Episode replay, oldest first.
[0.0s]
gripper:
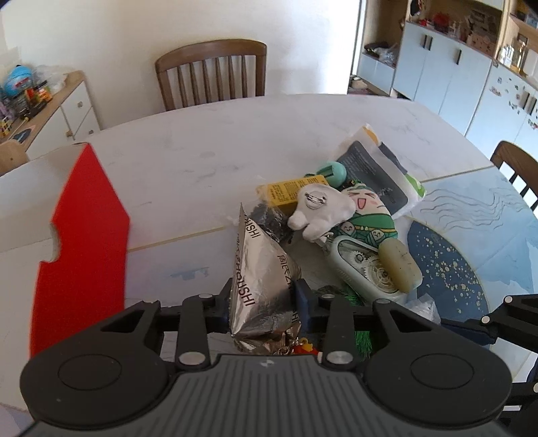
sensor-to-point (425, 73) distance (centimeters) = 164.6
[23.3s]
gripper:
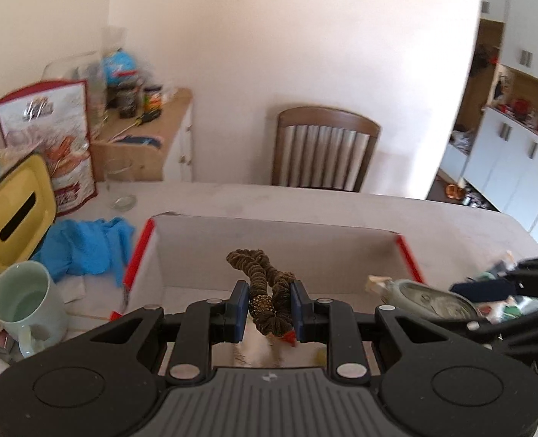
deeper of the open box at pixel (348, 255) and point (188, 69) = point (188, 69)
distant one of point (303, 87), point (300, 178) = point (300, 178)
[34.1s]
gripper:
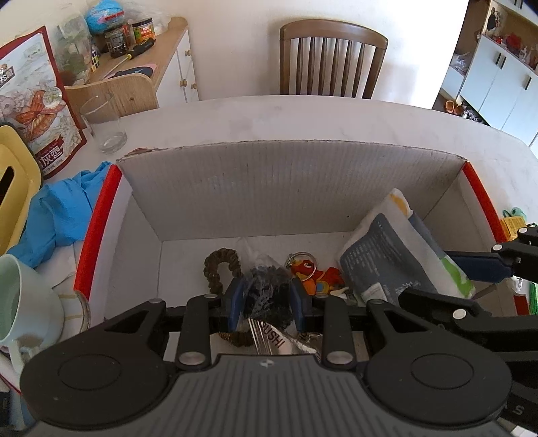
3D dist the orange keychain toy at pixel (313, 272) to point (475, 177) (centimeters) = 16.3
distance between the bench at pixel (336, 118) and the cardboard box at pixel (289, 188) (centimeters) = 23.4
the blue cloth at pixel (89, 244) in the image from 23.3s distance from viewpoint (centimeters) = 32.1
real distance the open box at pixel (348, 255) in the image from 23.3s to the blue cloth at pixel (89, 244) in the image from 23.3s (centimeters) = 32.8
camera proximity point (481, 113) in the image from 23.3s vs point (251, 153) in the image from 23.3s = point (251, 153) in the image from 23.3s
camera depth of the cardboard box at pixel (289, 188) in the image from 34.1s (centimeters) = 18.8
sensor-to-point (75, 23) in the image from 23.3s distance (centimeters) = 55.1
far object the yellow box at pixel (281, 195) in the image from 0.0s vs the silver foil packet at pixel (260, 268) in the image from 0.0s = yellow box
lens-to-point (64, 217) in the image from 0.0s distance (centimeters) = 12.9
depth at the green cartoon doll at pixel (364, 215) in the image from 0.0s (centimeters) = 21.5
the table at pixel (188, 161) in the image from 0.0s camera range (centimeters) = 32.5
